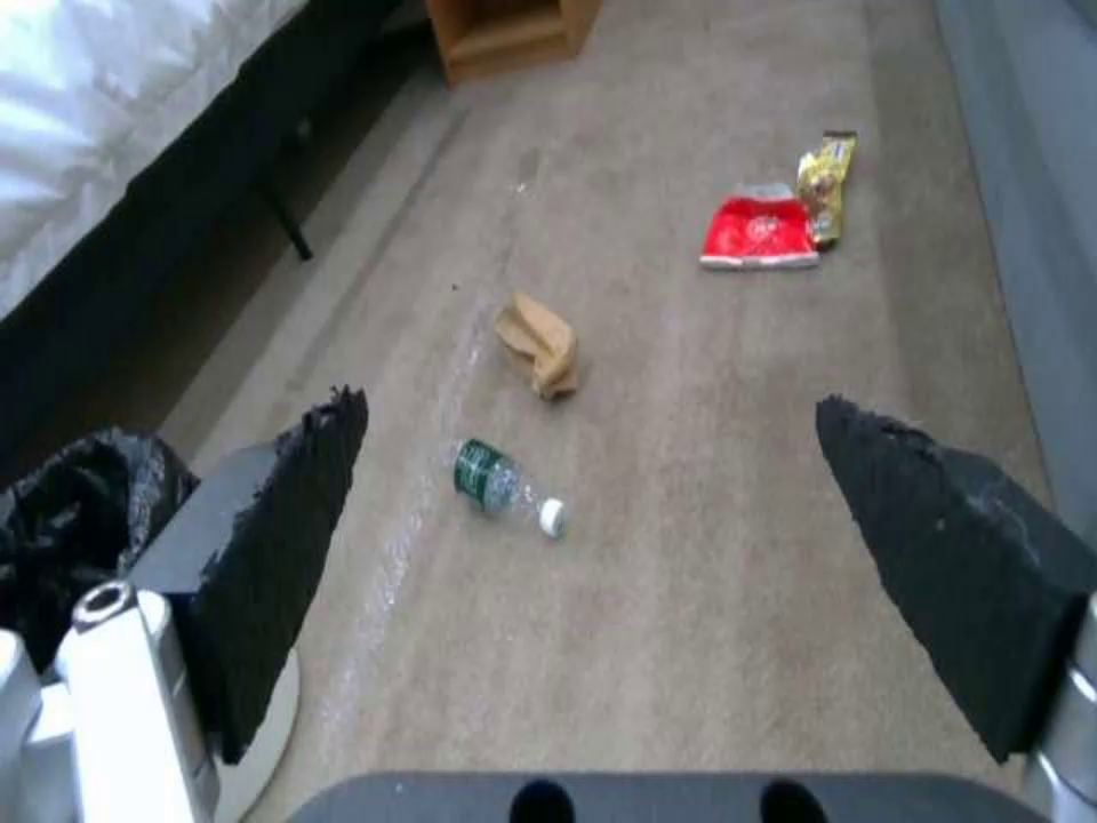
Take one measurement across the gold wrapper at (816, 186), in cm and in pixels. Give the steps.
Physical size ≈ 7.3 cm
Opposite edges: (795, 183), (843, 192)
Size in pixels = √((843 - 795)² + (192 - 183)²) = 49 px
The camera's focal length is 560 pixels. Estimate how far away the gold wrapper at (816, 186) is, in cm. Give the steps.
Depth = focal length × physical size / size in pixels = 560 × 7.3 / 49 = 83.4 cm
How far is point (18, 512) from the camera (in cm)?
56.6
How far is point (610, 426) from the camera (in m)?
0.76
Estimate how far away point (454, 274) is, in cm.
107.8
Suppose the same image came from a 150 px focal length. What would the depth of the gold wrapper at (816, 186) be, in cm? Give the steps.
Depth = focal length × physical size / size in pixels = 150 × 7.3 / 49 = 22.3 cm
